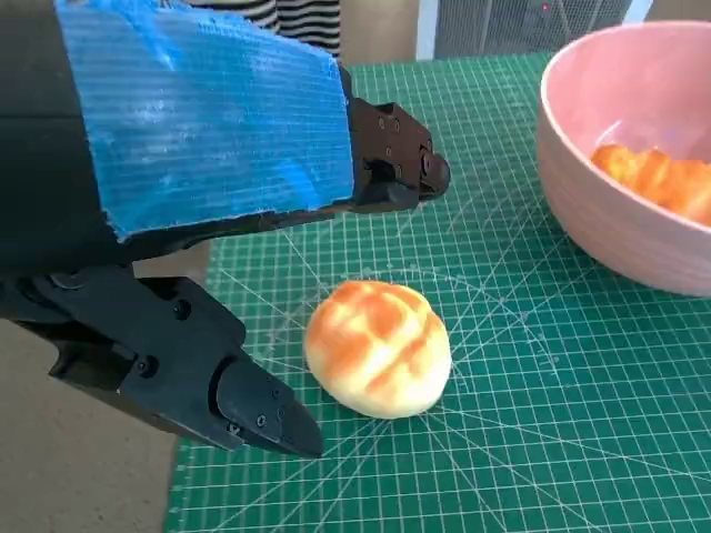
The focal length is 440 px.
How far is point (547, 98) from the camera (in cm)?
24.2
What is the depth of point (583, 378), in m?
0.245
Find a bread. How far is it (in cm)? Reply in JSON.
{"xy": [376, 347], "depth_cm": 21.0}
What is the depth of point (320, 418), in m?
0.236
